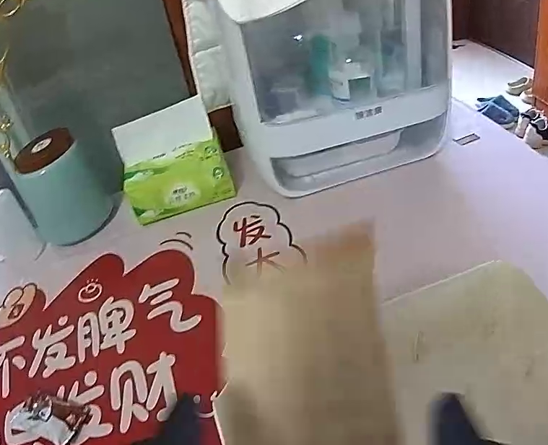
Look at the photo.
(1) Tell me the distance from the viewpoint to pixel (428,234).
Solution: In camera coordinates, pixel (428,234) has a depth of 0.457 m.
(2) Give me the range from the camera to pixel (539,177).
Solution: From the lens, pixel (539,177) is about 0.499 m away.
(3) Which one is farther, camera-wise: pixel (35,76) or pixel (475,50)?
Solution: For pixel (35,76) versus pixel (475,50), the deeper object is pixel (475,50).
(4) If you stretched a string from pixel (49,26) straight to pixel (346,86), how long would it be?
Solution: Measured in 3D, the distance from pixel (49,26) to pixel (346,86) is 0.402 m.
